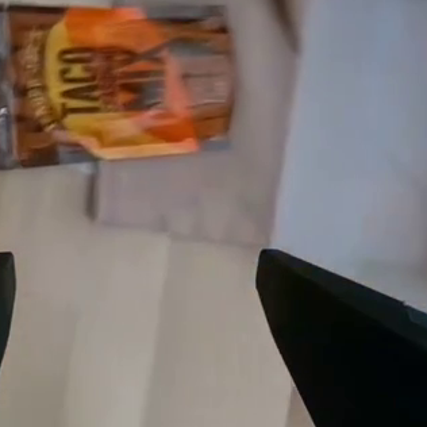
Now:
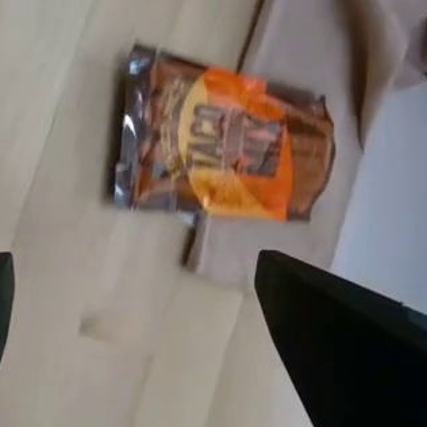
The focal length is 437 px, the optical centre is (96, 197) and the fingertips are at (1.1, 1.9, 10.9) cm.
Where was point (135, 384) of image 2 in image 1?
[63, 334]
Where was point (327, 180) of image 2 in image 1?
[242, 98]
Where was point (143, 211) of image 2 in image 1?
[32, 168]
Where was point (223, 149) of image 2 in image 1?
[99, 91]
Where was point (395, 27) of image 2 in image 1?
out of view
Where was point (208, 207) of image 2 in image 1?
[100, 152]
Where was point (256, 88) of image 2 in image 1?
[130, 18]
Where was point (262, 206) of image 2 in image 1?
[163, 140]
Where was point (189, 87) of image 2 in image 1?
[48, 34]
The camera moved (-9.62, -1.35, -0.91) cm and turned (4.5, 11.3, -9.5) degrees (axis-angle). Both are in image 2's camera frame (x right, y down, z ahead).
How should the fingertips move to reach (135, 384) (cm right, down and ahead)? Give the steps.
In image 1: (63, 334)
Lens distortion: small
With the camera's turn undone = (63, 334) rotated by (-4.5, -11.3, 9.5) degrees = (-55, 364)
Shift in x = -55 − 135 = -190 px
Pixels from centre = -55 − 96 = -151 px
Depth = (focal length × move right − pixels from centre × move ahead) / shift = (437 × (-9.62) − (-151) × (-0.91)) / (-190) = (-4203.94 − 137.41) / (-190) = -4341.35 / (-190) = 22.8 cm
Right of the camera = (x − centre x) × depth / focal length = (135 − 96) × 22.8 / 437 = 2.0 cm
Down from the camera = (y − centre y) × depth / focal length = (384 − 197) × 22.8 / 437 = 9.8 cm
From the fingertips = (right, down, depth) − fingertips = (2.0, 9.8, 22.8) − (1.1, 1.9, 10.9) = (0.9, 7.9, 11.9) cm
Between the fingers? no
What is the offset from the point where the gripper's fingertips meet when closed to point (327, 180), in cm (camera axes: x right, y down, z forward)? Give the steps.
In image 1: (242, 98)
Lens distortion: small
With the camera's turn undone = (242, 98) rotated by (-4.5, -11.3, 9.5) degrees = (161, 154)
Shift in x = 161 − 327 = -166 px
Pixels from centre = 161 − 96 = 65 px
Depth = (focal length × move right − pixels from centre × move ahead) / shift = (437 × (-9.62) − 65 × (-0.91)) / (-166) = (-4203.94 − (-59.15)) / (-166) = -4144.79 / (-166) = 25.0 cm
Right of the camera = (x − centre x) × depth / focal length = (327 − 96) × 25.0 / 437 = 13.2 cm
Down from the camera = (y − centre y) × depth / focal length = (180 − 197) × 25.0 / 437 = -1.0 cm
From the fingertips = (right, down, depth) − fingertips = (13.2, -1.0, 25.0) − (1.1, 1.9, 10.9) = (12.1, -2.9, 14.1) cm
Between the fingers? no
